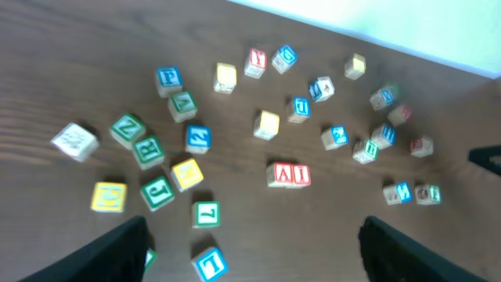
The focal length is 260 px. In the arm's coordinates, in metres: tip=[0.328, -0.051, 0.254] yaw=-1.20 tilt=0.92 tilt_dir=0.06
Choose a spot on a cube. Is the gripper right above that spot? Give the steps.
Cube: at (73, 141)
Where the gripper would land: (170, 243)
Error right in the picture: about -0.125 m
Error up in the picture: about 0.104 m
Picture right, in the arm's axes = (cos(yaw), sin(yaw)) = (cos(-1.20), sin(-1.20)) = (0.362, -0.932)
Picture up, in the arm's axes = (-sin(yaw), cos(yaw)) = (0.932, 0.362)
Move = error right * picture right + error up * picture up = -0.125 * (0.362, -0.932) + 0.104 * (0.932, 0.362) = (0.052, 0.154) m
Goal = tip + move = (0.328, -0.051) + (0.052, 0.154) = (0.380, 0.103) m
Distance to move = sqrt(0.052^2 + 0.154^2) = 0.163 m
Lined up (within 0.02 m)? 0.163 >= 0.02, so no
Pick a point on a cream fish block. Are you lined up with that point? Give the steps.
Cream fish block: at (267, 124)
Where the gripper would land: (170, 243)
Error right in the picture: about 0.118 m
Error up in the picture: about 0.174 m
Picture right, in the arm's axes = (cos(yaw), sin(yaw)) = (cos(-1.20), sin(-1.20)) = (0.362, -0.932)
Picture up, in the arm's axes = (-sin(yaw), cos(yaw)) = (0.932, 0.362)
Move = error right * picture right + error up * picture up = 0.118 * (0.362, -0.932) + 0.174 * (0.932, 0.362) = (0.205, -0.047) m
Goal = tip + move = (0.328, -0.051) + (0.205, -0.047) = (0.533, -0.098) m
Distance to move = sqrt(0.205^2 + (-0.047)^2) = 0.210 m
Lined up (within 0.02 m)? 0.210 >= 0.02, so no
